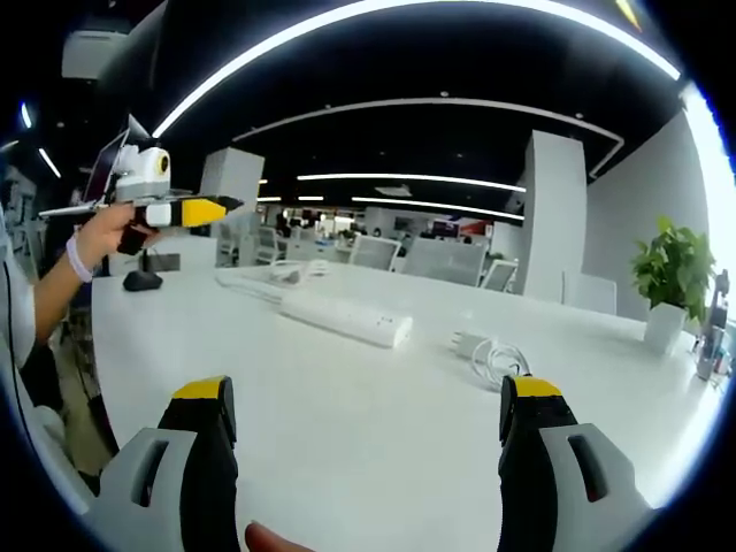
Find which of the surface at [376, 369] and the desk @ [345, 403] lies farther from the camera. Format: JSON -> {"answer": "surface at [376, 369]"}
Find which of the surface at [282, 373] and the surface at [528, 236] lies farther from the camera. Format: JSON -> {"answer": "surface at [528, 236]"}
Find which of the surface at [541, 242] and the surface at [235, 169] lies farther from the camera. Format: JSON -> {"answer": "surface at [235, 169]"}
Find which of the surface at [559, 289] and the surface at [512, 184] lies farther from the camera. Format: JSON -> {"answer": "surface at [512, 184]"}
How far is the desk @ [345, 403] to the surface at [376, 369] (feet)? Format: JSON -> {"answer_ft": 0.2}
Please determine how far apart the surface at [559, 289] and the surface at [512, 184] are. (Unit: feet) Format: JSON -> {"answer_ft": 8.6}
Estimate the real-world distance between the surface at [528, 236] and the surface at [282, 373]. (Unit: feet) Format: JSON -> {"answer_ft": 9.5}
